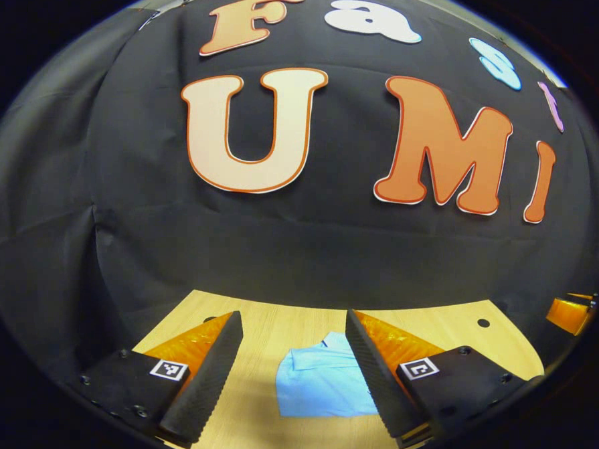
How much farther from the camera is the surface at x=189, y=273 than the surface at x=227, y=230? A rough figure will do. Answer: 83 mm
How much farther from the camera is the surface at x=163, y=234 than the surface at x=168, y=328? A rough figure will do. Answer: 98 mm
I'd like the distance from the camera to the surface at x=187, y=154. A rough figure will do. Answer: 491 mm
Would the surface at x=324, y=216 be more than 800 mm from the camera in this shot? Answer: no
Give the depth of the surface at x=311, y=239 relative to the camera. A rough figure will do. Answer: 526 mm
